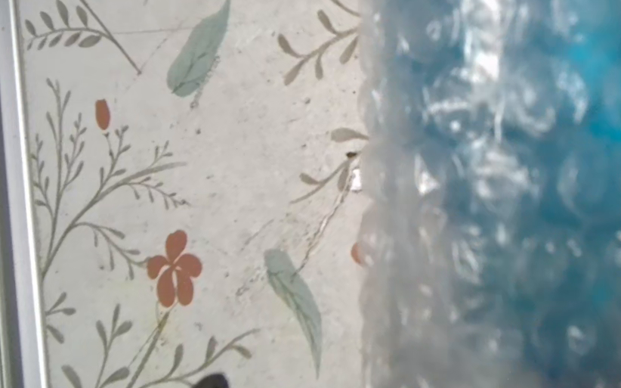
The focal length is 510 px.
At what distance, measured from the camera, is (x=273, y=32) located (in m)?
0.140

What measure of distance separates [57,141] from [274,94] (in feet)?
0.253

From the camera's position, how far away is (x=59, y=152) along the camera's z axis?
0.182 metres

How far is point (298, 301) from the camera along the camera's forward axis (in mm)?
141

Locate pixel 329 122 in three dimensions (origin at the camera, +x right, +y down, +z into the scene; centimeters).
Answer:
(0.5, -1.8, 13.4)

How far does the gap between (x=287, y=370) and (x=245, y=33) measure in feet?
0.274

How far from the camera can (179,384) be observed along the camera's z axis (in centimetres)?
16.3

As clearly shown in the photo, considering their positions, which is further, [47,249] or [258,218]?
[47,249]

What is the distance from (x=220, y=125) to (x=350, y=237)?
48 millimetres

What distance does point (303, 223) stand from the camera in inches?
5.49

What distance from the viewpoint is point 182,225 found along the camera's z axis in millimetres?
160

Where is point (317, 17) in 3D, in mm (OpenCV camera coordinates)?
(2, -43, 133)

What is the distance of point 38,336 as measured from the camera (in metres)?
0.190

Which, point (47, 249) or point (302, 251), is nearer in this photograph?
point (302, 251)

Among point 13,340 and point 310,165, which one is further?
point 13,340

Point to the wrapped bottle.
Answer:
(572, 103)

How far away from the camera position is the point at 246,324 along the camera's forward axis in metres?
0.150
